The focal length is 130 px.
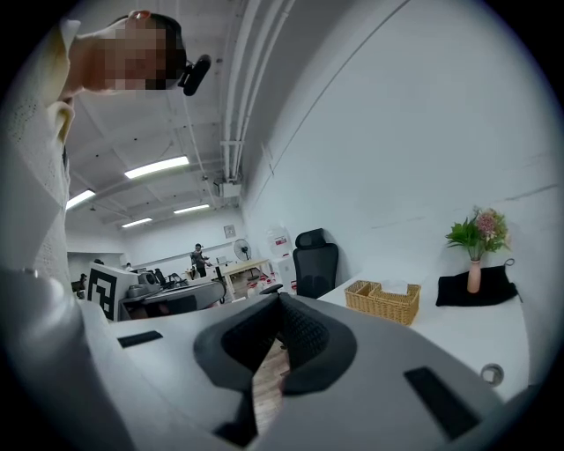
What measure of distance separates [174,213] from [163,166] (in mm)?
3350

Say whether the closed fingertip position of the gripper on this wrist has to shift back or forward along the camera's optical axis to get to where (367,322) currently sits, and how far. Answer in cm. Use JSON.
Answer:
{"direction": "back", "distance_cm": 4.8}

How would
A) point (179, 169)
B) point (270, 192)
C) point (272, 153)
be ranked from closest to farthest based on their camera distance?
point (272, 153)
point (270, 192)
point (179, 169)

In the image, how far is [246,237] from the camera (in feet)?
16.428

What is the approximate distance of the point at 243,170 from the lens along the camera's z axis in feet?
10.914

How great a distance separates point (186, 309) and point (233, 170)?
288.5cm

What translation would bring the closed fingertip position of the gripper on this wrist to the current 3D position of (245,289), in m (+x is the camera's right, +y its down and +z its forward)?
(-0.946, 1.578, 3.205)

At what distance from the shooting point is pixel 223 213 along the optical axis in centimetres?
487.4

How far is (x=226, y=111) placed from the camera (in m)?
1.177

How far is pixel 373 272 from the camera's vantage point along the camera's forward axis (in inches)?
30.42

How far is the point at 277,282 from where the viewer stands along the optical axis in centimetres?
192.4

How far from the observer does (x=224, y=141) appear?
1.635 meters

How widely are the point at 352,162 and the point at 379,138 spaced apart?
0.231 m

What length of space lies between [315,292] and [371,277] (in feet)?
1.646

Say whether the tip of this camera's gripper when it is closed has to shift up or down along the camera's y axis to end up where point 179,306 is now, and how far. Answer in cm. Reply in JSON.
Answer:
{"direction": "down", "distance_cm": 3.6}

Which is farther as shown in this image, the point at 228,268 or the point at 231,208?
the point at 231,208

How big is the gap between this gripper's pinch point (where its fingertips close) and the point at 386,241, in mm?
838

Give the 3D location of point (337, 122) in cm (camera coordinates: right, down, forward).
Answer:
(39.4, -73.3, 74.3)

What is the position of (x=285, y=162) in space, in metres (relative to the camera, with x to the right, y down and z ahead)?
(0.046, -0.790, 1.505)

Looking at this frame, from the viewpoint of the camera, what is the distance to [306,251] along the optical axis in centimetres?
126.6

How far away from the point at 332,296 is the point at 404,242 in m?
0.494

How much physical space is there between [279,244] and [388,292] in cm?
147.7

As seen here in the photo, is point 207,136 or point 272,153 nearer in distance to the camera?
point 272,153

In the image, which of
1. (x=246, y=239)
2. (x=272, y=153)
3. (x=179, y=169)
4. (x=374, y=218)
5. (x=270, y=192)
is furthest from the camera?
(x=246, y=239)

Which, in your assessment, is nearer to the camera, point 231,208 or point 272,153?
point 272,153

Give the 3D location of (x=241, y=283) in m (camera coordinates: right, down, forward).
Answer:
(-1.214, 1.663, 3.776)

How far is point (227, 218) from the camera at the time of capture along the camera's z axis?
16.068 feet
